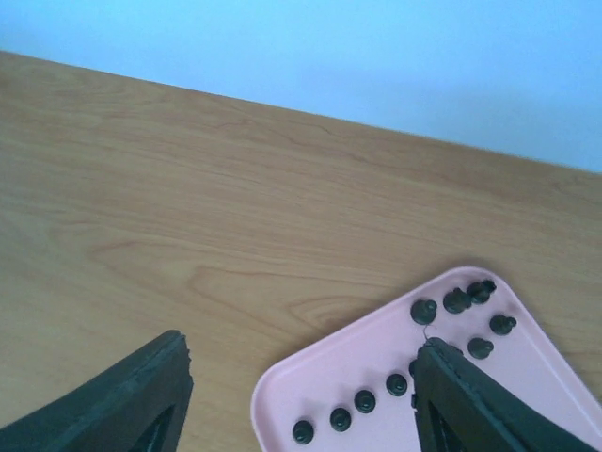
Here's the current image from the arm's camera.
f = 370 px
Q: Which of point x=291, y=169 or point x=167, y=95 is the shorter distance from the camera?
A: Point x=291, y=169
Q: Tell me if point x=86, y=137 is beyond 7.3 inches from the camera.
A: Yep
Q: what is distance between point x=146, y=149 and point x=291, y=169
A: Approximately 6.3 inches
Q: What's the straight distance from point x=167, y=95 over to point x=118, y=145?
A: Approximately 3.1 inches
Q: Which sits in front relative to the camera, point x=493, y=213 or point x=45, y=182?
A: Point x=493, y=213
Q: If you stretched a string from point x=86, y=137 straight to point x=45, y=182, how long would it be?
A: Approximately 2.5 inches
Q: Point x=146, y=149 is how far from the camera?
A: Approximately 15.3 inches
